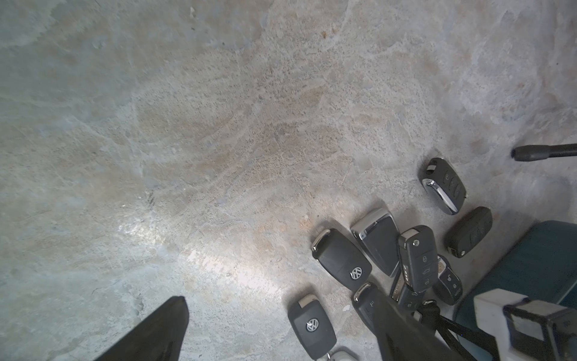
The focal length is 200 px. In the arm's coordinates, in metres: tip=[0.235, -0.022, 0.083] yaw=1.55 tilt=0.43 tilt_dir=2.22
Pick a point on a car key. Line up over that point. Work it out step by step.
Car key: pixel (341, 258)
Going straight down, the gripper lands at: (249, 236)
Error right in the picture ≈ 0.078 m
Error up in the picture ≈ -0.024 m
Picture right, in the arm's axes = (cos(yaw), sin(yaw)) = (cos(1.55), sin(1.55)) = (0.021, 1.000)
Picture up, in the arm's axes = (-sin(yaw), cos(yaw)) = (-1.000, 0.021)
Move = error right × picture right + error up × picture up = 0.078 × (0.021, 1.000) + (-0.024) × (-1.000, 0.021) = (0.026, 0.077) m
Target = tip + move = (0.235, -0.022) + (0.026, 0.077) = (0.261, 0.055) m
Length of the move = √(0.026² + 0.077²) = 0.081 m
Lined up before the move (within 0.02 m)? 0.081 ≥ 0.02, so no
